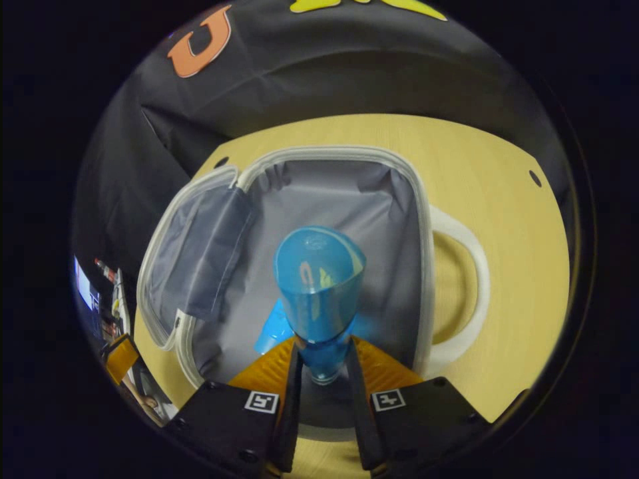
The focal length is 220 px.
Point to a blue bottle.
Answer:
(319, 286)

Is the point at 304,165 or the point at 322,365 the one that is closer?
the point at 322,365

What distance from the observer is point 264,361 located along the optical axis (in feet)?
0.322

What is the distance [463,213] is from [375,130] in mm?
277

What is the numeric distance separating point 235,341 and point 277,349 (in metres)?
0.110

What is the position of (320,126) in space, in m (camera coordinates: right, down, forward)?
(0.001, -0.315, 0.445)

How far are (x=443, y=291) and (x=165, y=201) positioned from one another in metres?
0.723

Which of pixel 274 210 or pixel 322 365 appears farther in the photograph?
pixel 274 210

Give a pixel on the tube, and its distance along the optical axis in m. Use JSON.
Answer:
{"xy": [273, 327], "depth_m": 0.173}

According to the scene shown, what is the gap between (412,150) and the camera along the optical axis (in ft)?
1.024

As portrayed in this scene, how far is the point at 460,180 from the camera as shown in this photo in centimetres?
25.1

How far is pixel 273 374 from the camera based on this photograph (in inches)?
3.31

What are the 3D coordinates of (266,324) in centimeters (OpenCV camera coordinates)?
(-5.0, 9.0, 17.5)

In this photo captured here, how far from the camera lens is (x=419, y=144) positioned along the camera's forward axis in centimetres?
31.6

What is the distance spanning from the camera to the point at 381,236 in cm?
21.9

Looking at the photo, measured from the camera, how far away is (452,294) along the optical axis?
0.593 ft

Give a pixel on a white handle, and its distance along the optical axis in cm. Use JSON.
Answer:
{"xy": [468, 286], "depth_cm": 17.7}

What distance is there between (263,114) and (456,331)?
2.322ft

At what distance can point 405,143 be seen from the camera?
0.326 meters

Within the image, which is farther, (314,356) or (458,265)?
(458,265)
